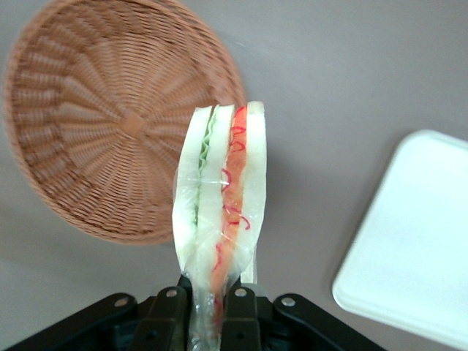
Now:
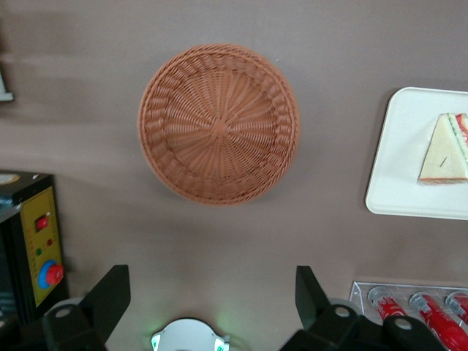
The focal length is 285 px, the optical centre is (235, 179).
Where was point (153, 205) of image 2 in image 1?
[29, 212]
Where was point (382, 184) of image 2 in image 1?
[362, 268]
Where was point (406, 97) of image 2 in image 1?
[425, 148]
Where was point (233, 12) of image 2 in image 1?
out of view
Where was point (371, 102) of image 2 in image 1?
[369, 141]
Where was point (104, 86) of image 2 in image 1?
out of view
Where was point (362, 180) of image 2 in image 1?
[333, 254]
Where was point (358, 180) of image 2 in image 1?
[328, 253]
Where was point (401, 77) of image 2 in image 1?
[422, 116]
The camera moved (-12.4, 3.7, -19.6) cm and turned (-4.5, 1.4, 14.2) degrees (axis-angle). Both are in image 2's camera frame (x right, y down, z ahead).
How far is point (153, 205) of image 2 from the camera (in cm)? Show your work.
In image 1: (29, 212)
Lens distortion: small
Corrected for the turn = (29, 212) rotated by (4.5, -1.4, -14.2) degrees = (33, 241)
Shift in x = 33 - 153 = -120 px
Pixels from centre = 33 - 235 = -202 px
Depth = (focal length * move right - pixels from centre * move ahead) / shift = (285 * (-12.4) - (-202) * (-19.6)) / (-120) = (-3534 - 3959.2) / (-120) = -7493.2 / (-120) = 62.4 cm
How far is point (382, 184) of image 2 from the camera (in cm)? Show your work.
In image 1: (362, 268)
Lens distortion: small
Corrected for the turn = (362, 268) rotated by (4.5, -1.4, -14.2) degrees = (366, 212)
Shift in y = 212 - 184 = 28 px
Pixels from centre = 212 - 179 = 33 px
Depth = (focal length * move down - pixels from centre * move ahead) / shift = (285 * 3.7 - 33 * (-19.6)) / 28 = (1054.5 - (-646.8)) / 28 = 1701.3 / 28 = 60.8 cm
